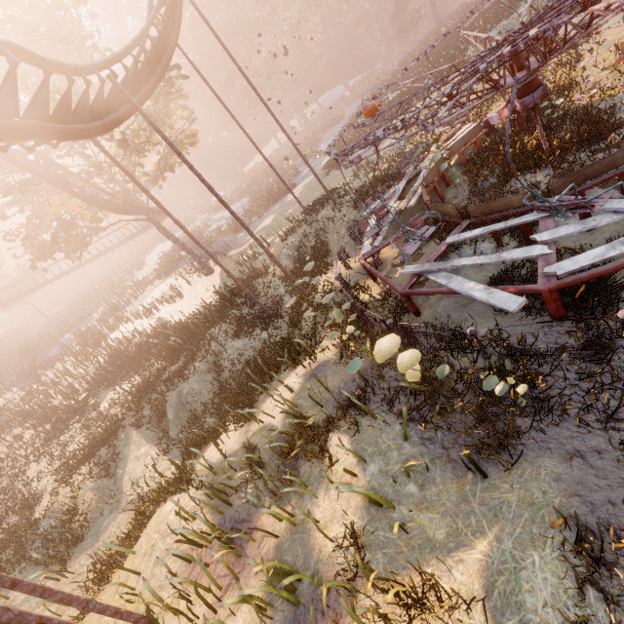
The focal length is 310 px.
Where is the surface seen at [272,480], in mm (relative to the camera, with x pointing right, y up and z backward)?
(-970, -4131, -7664)

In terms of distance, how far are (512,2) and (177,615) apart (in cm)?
3827

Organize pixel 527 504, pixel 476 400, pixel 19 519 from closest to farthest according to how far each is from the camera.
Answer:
pixel 527 504
pixel 476 400
pixel 19 519

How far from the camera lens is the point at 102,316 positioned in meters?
31.2

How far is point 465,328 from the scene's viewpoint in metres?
6.89

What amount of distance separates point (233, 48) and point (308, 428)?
2511 inches

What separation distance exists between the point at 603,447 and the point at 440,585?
2815 millimetres

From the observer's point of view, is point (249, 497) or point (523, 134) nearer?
point (249, 497)

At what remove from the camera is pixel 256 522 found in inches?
277

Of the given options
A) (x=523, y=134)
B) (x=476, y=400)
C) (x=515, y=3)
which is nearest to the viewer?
(x=476, y=400)

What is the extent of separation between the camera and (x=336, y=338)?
411 inches

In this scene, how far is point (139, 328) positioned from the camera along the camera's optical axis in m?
24.0

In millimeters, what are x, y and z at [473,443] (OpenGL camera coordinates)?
(2818, -2290, -5449)

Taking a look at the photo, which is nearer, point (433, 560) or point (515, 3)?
point (433, 560)

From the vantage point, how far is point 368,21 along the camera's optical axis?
67062 millimetres

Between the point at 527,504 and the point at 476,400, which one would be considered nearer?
the point at 527,504

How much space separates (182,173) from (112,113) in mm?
58645

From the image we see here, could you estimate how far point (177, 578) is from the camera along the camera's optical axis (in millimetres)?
6105

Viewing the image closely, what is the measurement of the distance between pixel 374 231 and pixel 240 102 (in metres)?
54.1

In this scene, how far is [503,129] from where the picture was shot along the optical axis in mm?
12250

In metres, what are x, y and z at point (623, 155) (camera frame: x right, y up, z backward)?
(5.91, 2.97, -5.92)

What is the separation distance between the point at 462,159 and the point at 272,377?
10.8m

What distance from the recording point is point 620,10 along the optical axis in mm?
3951
